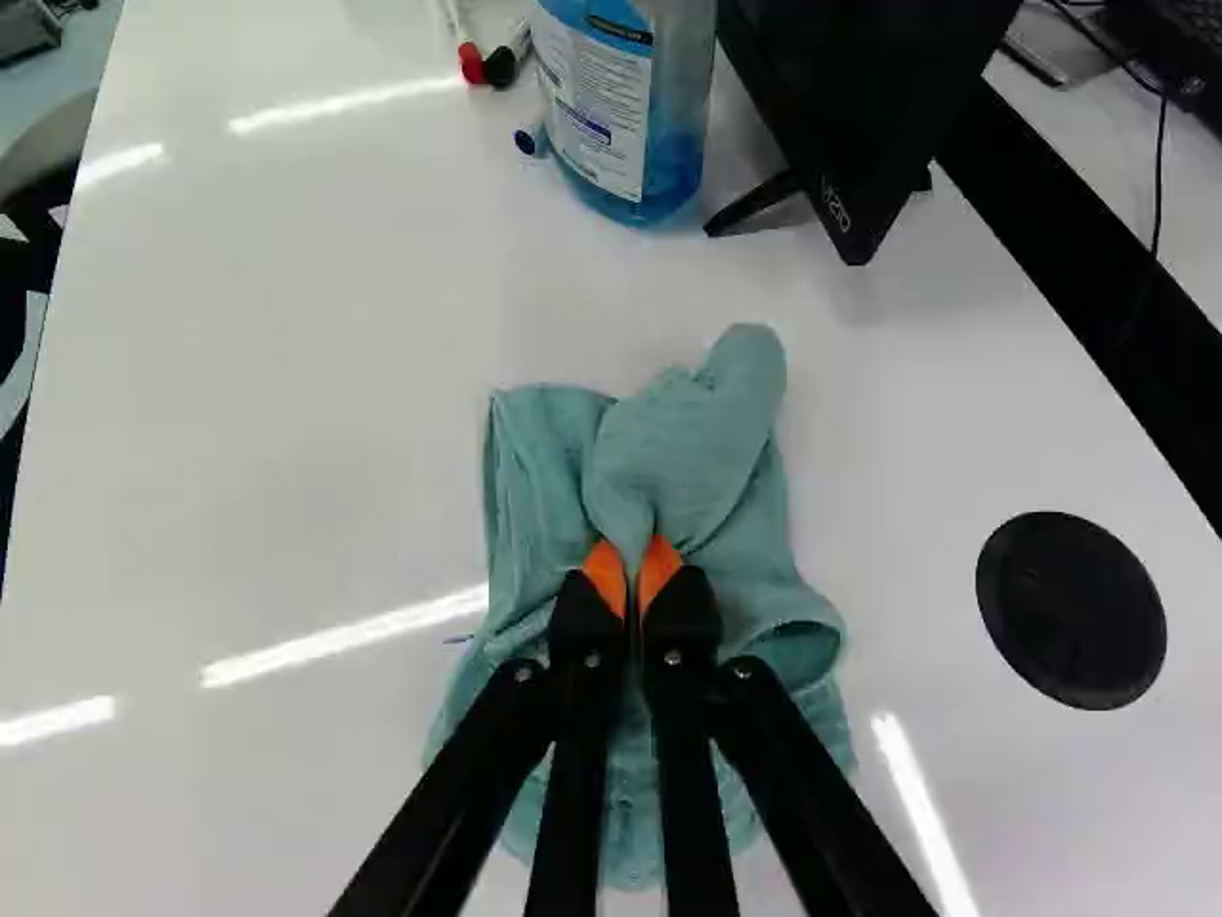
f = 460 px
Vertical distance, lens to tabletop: 21.2 cm.
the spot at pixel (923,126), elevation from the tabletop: 10.2 cm.
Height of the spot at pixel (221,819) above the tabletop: 0.0 cm.
